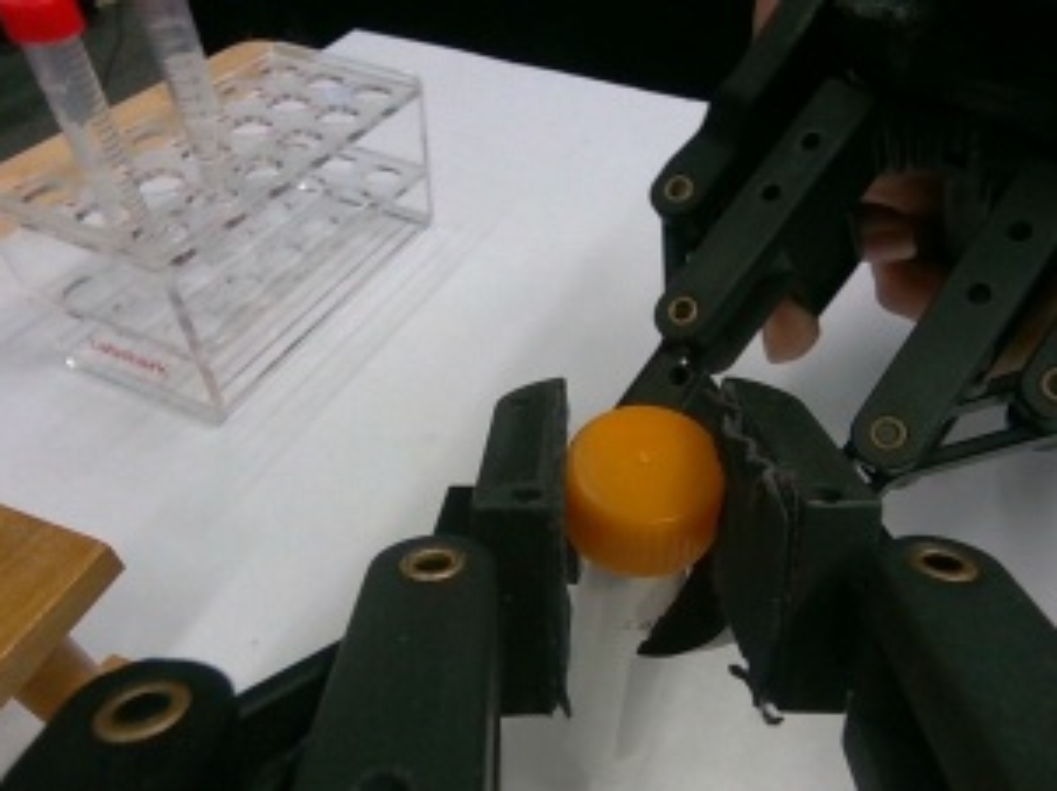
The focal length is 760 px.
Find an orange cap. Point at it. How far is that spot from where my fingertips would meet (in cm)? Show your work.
Where the fingertips would meet: at (635, 471), depth: about 11.4 cm
Orange cap: at (645, 481), depth: about 8.4 cm
Ahead = object depth - fingertip depth = 8.4 - 11.4 = -3.0 cm
Right of the fingertips: about -0.1 cm
Down from the fingertips: about -0.1 cm
Straight-line distance = sqrt(ahead^2 + right^2 + down^2) = sqrt((-3.0)^2 + (-0.1)^2 + (-0.1)^2) = 3.0 cm
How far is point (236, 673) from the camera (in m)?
0.216
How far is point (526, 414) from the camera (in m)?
0.093
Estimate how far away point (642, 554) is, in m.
0.083
